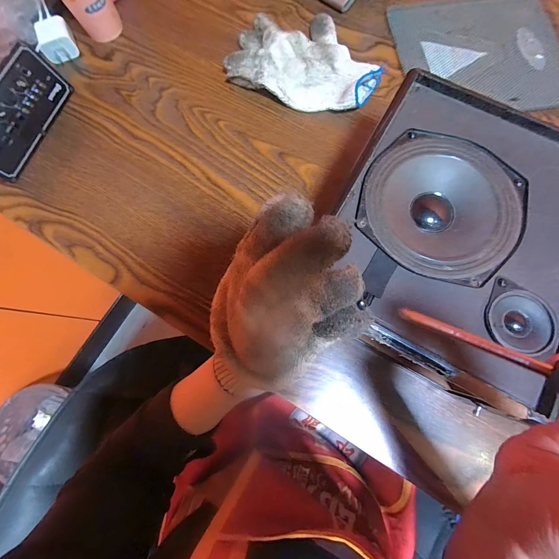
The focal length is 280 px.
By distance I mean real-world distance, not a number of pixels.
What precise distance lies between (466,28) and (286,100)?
27.1cm

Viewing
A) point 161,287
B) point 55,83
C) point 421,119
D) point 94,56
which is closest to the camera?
point 421,119

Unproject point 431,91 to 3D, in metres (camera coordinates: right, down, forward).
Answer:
(0.138, -0.170, 0.249)

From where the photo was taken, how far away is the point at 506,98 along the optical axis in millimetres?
354

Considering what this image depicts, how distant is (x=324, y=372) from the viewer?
0.942 feet

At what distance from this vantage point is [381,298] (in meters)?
0.21

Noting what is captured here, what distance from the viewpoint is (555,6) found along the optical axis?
1.229 ft

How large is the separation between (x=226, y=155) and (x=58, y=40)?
10.53 inches

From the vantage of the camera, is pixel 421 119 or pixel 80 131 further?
pixel 80 131

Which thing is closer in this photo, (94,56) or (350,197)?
(350,197)

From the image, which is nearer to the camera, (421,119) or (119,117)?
(421,119)

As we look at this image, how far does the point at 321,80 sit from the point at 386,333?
1.109 ft

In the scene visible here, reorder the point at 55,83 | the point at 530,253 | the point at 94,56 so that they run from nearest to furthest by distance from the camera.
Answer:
the point at 530,253 → the point at 55,83 → the point at 94,56

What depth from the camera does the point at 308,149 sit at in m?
0.34

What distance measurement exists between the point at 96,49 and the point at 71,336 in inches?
34.09

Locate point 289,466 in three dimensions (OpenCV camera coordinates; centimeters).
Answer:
(1.3, 23.6, 34.7)

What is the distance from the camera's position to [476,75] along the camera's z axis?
0.36m

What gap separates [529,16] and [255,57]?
0.38 m

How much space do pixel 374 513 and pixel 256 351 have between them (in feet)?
1.12

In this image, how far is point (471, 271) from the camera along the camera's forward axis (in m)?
0.22

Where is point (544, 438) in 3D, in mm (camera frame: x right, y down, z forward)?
(130, 78, 134)

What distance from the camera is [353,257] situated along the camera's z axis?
0.22m

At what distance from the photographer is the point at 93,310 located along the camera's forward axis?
0.95 meters
